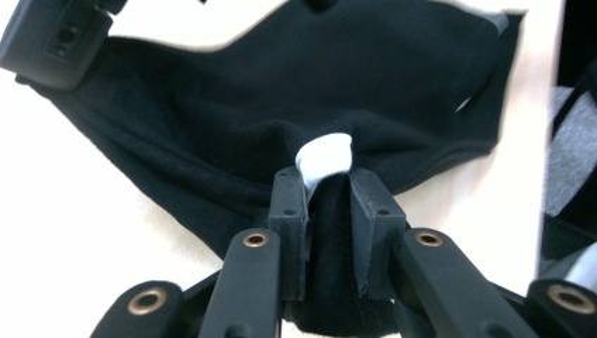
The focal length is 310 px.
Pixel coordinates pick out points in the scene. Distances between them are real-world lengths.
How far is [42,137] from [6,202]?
0.057 m

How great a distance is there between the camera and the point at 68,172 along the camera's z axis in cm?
21.4

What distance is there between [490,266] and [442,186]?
0.055 meters

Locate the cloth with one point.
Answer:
(317, 85)

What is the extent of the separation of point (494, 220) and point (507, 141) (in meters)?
0.072

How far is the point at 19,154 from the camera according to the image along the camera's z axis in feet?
0.732

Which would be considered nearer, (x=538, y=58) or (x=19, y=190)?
(x=19, y=190)

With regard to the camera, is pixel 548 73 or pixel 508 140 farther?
pixel 548 73

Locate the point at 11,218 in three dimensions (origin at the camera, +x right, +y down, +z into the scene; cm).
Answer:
(-18.3, 3.2, 19.3)

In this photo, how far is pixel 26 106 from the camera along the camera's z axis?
25.3 cm

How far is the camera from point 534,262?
0.579ft

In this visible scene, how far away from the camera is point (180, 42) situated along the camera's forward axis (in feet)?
0.980

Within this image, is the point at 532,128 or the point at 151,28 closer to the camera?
the point at 532,128

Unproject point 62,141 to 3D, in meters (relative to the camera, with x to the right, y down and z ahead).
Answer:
(-0.180, -0.021, 0.231)

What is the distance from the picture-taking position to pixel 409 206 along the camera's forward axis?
0.643 feet

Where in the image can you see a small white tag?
[324, 154]

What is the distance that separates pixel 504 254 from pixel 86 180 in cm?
27.4

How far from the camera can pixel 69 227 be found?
7.52 inches

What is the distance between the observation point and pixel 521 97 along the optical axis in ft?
0.835
